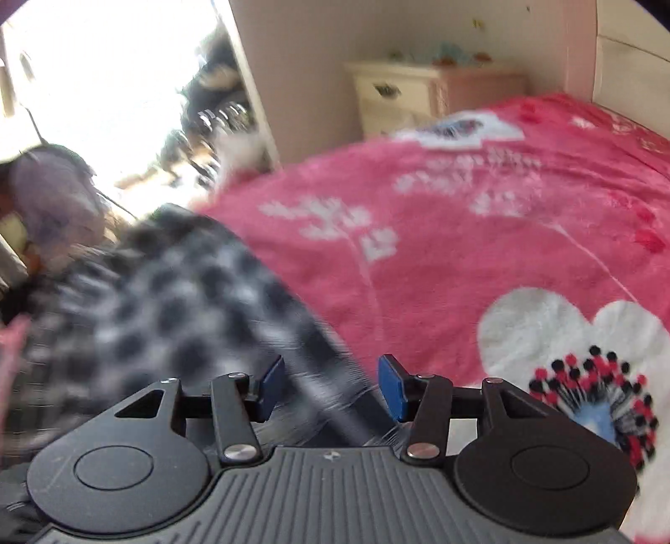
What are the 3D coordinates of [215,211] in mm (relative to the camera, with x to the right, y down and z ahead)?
(-154, -98, 388)

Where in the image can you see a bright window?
(104,84)

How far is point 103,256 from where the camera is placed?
14.15 inches

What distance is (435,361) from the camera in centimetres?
19.1

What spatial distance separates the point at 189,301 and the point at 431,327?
0.683ft

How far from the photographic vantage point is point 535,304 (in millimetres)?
197

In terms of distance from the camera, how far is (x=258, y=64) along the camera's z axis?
968 mm

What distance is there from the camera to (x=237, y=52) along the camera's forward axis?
947 millimetres

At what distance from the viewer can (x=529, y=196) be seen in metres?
0.279

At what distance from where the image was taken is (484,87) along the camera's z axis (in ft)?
2.144

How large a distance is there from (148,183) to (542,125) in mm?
2564

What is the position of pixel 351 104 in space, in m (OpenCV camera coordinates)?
(0.082, -0.777, 1.178)

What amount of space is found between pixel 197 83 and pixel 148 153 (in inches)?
53.33

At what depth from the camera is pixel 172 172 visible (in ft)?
5.636

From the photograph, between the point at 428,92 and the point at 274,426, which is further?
the point at 428,92

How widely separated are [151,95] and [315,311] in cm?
277.4

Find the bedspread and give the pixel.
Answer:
(461, 234)

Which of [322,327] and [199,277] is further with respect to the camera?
[199,277]

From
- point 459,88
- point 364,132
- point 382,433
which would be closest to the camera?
point 382,433

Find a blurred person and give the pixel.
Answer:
(55, 201)
